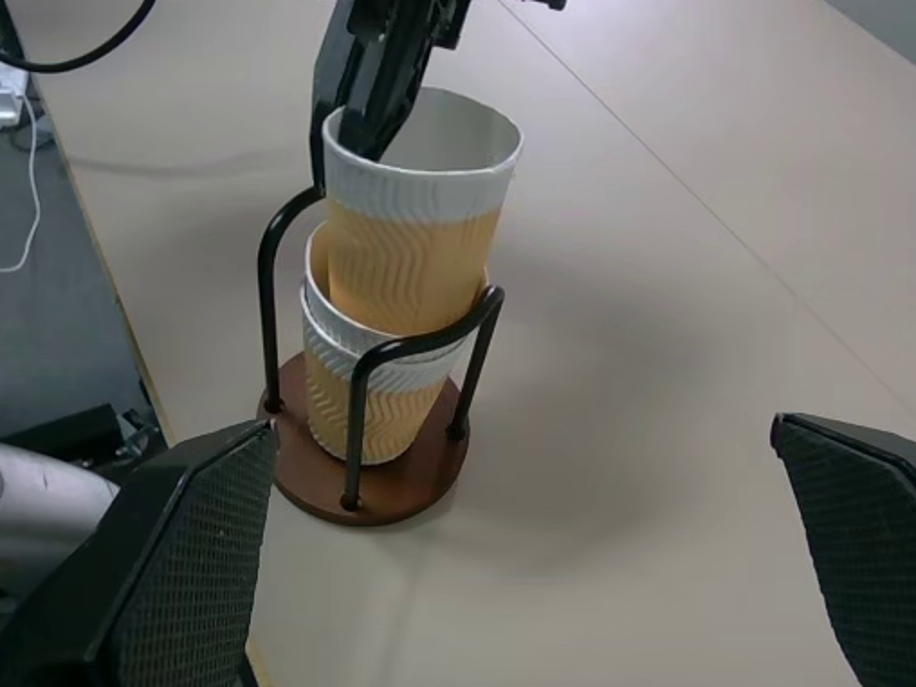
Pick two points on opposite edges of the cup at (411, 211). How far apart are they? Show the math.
Physical size ~ 5.7 cm
Edge pixels: (329, 214), (501, 208)
Size in the image = sqrt((501 - 329)**2 + (214 - 208)**2) = 172 px
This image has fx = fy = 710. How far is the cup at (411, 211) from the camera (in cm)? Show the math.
Depth = focal length * physical size / size in the image = 710 * 5.7 / 172 = 23.5 cm
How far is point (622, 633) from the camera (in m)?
0.320
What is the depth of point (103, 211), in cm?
41.8
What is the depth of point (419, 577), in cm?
32.0
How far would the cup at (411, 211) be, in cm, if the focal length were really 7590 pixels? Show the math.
Depth = focal length * physical size / size in the image = 7590 * 5.7 / 172 = 251.5 cm
